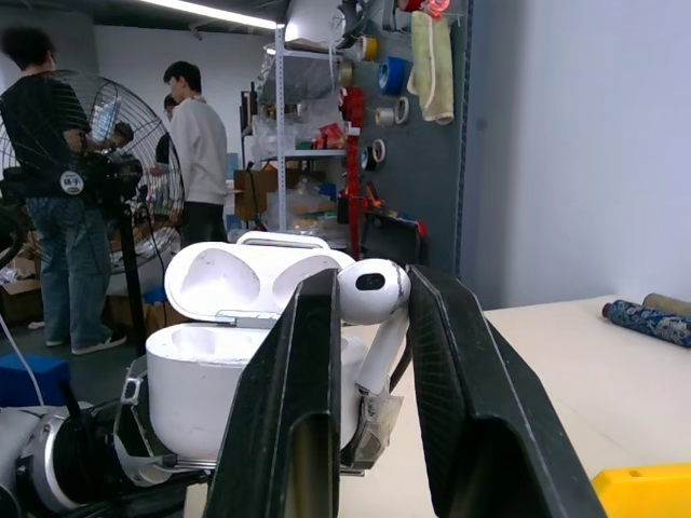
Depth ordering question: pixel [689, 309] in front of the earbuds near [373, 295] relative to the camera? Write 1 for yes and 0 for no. 0
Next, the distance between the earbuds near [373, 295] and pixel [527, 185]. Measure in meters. 1.056 meters
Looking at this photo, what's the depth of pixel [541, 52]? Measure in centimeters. 95.2 centimeters
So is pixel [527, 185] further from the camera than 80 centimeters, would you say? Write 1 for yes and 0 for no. 1
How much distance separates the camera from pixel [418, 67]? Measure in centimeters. 106.3 centimeters
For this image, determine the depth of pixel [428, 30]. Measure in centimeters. 103.0 centimeters
